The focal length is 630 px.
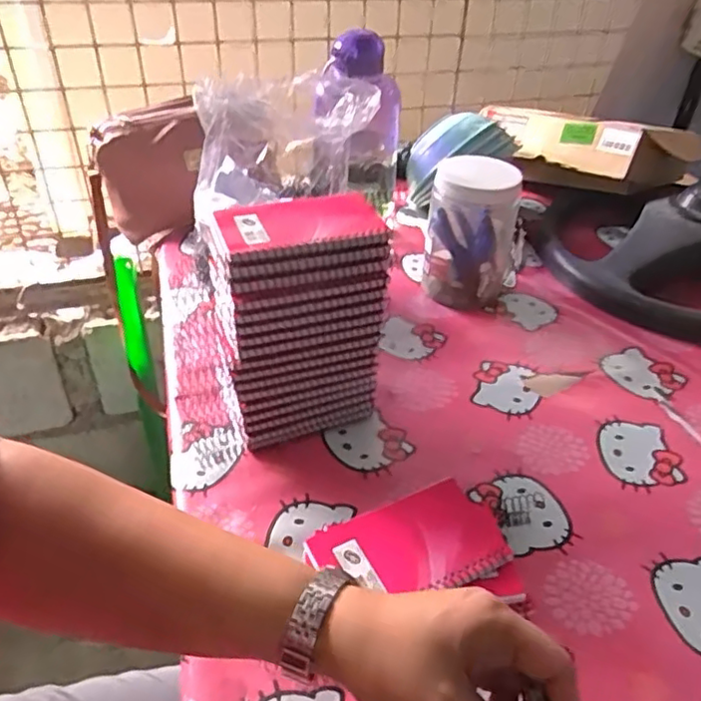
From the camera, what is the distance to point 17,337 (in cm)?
104.4

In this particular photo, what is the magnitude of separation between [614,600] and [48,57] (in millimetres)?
932

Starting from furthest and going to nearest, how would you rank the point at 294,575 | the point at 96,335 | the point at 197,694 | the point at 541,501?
the point at 96,335
the point at 541,501
the point at 197,694
the point at 294,575

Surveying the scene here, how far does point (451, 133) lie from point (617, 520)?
0.575 meters

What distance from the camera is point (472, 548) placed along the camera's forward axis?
455 millimetres

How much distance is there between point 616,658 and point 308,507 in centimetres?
25.5

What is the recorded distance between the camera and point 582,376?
26.51 inches

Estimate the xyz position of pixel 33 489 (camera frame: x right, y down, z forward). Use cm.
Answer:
(-17.0, 7.5, 34.3)

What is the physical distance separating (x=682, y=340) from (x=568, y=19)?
61.5 centimetres

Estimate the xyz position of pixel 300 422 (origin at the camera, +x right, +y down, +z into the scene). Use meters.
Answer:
(-0.045, 0.066, 0.579)

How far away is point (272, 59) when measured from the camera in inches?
37.46

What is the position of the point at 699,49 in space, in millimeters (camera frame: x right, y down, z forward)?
(594, -512, 1073)

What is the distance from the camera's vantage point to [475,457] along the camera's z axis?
1.913 ft

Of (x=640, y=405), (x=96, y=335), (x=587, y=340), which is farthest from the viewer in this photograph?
(x=96, y=335)

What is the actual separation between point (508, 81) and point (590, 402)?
0.691 meters

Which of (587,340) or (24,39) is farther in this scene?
(24,39)

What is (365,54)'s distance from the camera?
82.1 cm

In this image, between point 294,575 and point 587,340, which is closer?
point 294,575

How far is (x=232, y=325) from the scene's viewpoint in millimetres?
498

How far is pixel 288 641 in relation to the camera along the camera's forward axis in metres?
0.305

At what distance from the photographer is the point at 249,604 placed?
313 millimetres

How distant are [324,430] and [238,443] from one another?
0.086 metres

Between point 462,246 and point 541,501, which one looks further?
point 462,246
